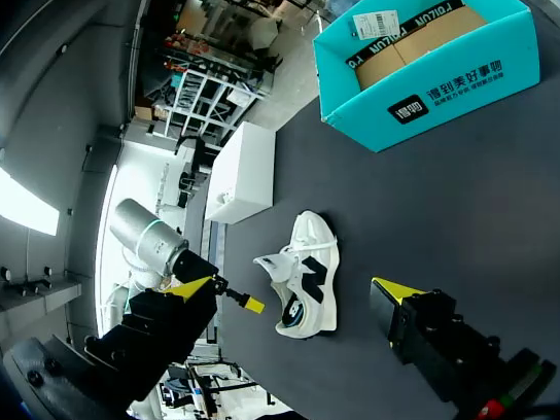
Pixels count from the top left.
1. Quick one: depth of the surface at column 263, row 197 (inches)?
28.2 in
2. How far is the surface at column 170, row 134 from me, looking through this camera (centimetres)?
432.8 cm
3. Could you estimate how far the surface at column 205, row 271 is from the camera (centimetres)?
38.1 cm
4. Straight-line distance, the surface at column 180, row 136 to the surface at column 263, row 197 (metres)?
4.459 m
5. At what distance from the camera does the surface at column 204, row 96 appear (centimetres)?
364.1 cm
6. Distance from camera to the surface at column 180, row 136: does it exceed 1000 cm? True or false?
False
